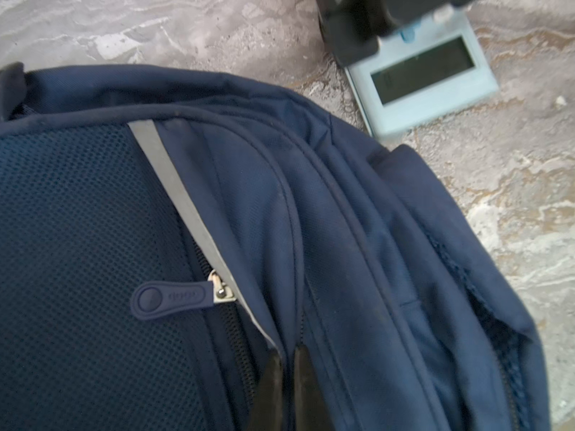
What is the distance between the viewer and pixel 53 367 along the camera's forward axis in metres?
0.09

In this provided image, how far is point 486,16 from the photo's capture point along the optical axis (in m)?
0.17

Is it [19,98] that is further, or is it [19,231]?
[19,98]

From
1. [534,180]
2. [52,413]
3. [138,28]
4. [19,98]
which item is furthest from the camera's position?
[138,28]

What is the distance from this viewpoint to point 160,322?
9.5 cm

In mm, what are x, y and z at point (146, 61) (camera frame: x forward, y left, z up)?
(187, 108, 110)

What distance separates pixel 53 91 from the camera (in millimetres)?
130

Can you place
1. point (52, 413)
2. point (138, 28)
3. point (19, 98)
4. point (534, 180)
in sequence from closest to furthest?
point (52, 413)
point (19, 98)
point (534, 180)
point (138, 28)

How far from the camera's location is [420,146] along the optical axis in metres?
0.17

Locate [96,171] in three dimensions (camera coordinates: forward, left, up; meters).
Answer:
(0.107, 0.085, 0.018)

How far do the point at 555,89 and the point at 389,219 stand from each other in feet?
0.53

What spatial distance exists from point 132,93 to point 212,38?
8.6cm

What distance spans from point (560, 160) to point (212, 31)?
0.840 feet

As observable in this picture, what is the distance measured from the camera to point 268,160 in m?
0.11

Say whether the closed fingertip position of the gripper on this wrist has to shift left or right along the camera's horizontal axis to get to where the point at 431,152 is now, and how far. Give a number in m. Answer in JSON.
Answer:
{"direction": "right", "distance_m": 0.098}

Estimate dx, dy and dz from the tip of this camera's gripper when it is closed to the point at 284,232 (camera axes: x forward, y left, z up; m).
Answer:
(0.012, 0.001, 0.046)

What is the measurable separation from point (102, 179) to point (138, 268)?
1.61 inches

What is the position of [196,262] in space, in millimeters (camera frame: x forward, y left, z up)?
(107, 40, -20)

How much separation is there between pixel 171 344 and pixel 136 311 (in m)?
0.02

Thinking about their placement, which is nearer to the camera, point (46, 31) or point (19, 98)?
point (19, 98)

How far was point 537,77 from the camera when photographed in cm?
16.5

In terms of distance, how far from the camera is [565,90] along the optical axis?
6.41 inches

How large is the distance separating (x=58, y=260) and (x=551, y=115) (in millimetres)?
287

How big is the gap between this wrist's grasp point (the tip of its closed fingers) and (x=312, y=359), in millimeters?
11

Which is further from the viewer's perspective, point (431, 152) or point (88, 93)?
point (431, 152)

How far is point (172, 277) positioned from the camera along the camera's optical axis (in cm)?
10.2

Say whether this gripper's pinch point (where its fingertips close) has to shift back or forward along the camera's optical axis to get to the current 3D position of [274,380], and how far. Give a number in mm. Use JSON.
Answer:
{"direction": "back", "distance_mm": 20}
